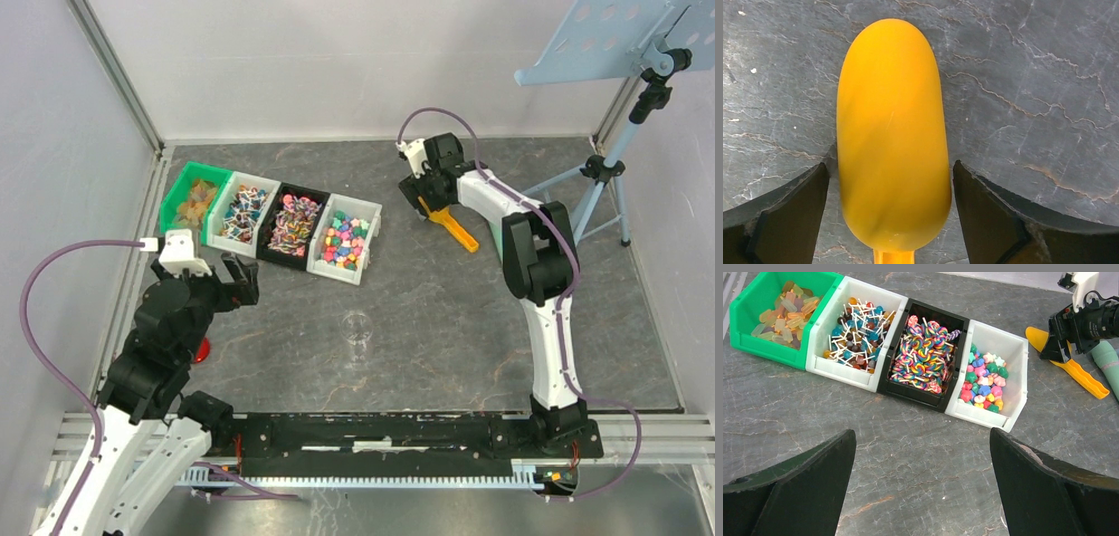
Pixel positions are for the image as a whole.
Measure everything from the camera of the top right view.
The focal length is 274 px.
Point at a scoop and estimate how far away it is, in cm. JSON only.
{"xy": [892, 130], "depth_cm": 12.3}
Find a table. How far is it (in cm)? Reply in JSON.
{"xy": [1061, 62], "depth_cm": 16.0}
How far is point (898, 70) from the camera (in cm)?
12.6
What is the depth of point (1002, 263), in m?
0.083
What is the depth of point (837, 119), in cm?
14.1
